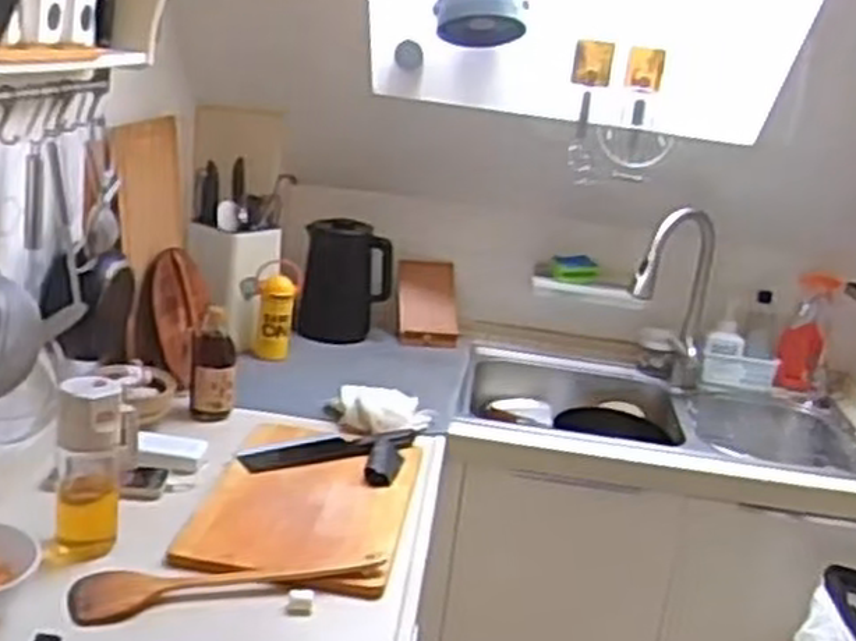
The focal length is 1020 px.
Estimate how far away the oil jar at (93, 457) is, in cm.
124.6
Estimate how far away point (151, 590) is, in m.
1.179
